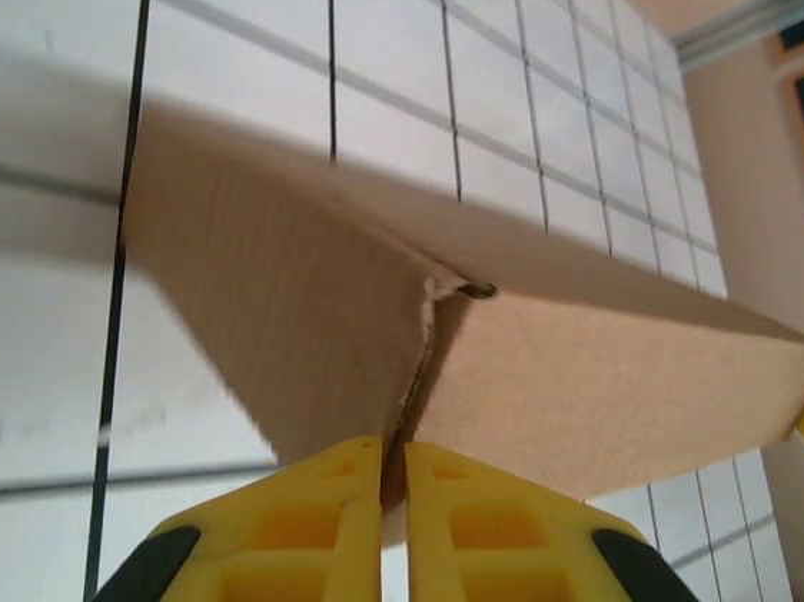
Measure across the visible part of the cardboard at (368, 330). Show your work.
Actual span ≈ 23.1 cm
Endpoints: (127, 246), (727, 455)
Span in pixels = √((727 - 127)² + (455 - 246)²) = 635 px
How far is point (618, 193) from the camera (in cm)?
52.9
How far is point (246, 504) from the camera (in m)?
0.070
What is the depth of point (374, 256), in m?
0.097
